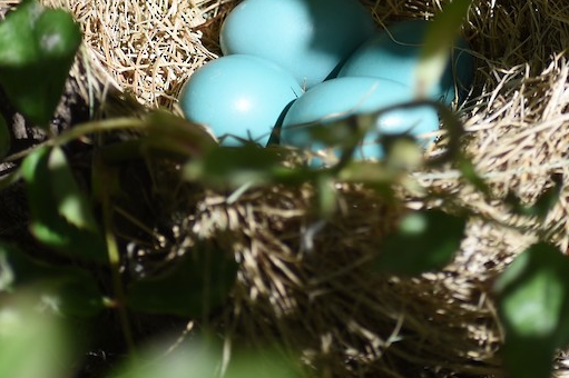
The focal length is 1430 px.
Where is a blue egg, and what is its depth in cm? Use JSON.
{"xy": [357, 103], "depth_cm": 24.0}
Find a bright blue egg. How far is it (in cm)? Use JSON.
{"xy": [298, 29], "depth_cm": 26.6}
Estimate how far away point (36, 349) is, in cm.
13.1
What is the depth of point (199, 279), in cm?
18.4
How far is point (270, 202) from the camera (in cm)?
20.5
